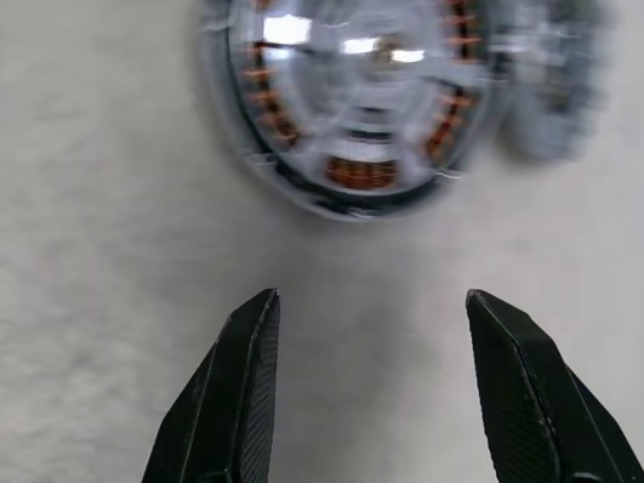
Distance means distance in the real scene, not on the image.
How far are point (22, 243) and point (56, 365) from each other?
0.030 metres

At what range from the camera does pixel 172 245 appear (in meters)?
0.121

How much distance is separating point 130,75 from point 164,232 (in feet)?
0.125

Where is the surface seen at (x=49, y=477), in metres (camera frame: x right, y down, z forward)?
(-0.066, 0.057, 0.115)

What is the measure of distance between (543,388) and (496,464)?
2.4 cm

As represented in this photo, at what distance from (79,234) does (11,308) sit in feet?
0.072

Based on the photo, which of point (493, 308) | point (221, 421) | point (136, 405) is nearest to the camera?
point (221, 421)

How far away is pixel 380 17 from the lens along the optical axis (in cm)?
12.3

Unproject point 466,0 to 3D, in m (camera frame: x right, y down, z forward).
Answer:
(0.041, -0.069, 0.135)

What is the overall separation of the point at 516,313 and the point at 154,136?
0.090 m

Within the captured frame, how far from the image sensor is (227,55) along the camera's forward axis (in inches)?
4.38

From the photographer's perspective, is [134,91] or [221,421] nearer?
[221,421]

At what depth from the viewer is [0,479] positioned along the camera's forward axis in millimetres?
110

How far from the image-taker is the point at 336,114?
0.123 metres

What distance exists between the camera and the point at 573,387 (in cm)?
7.1

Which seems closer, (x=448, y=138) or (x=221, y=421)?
(x=221, y=421)

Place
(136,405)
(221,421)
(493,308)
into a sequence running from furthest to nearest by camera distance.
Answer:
(136,405), (493,308), (221,421)

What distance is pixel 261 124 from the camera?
0.115 meters

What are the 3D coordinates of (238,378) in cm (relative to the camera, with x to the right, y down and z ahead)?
(-1.3, 2.1, 7.3)

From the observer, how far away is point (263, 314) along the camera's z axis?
89 millimetres

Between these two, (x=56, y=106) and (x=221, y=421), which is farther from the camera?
(x=56, y=106)

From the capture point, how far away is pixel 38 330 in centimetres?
11.0

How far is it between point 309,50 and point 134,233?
0.063 meters
